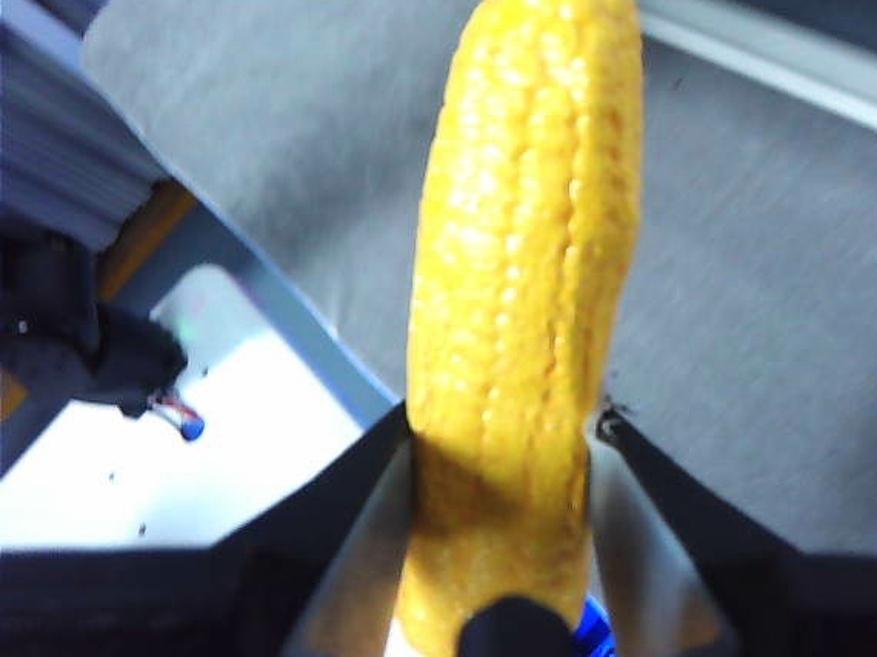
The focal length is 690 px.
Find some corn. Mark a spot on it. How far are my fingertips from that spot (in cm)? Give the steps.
Where the fingertips would meet: pixel (503, 419), depth ~ 13.4 cm
Corn: pixel (523, 226), depth ~ 10.2 cm
Forward = object depth - fingertip depth = 10.2 - 13.4 = -3.2 cm
Right of the fingertips ~ 0.3 cm
Down from the fingertips ~ -3.5 cm
Total distance = sqrt(forward**2 + right**2 + down**2) = sqrt((-3.2)**2 + 0.3**2 + (-3.5)**2) = 4.8 cm
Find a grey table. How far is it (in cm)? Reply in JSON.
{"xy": [802, 348], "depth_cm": 34.9}
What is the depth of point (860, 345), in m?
0.340
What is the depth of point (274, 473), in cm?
43.2
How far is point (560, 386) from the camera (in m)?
0.106
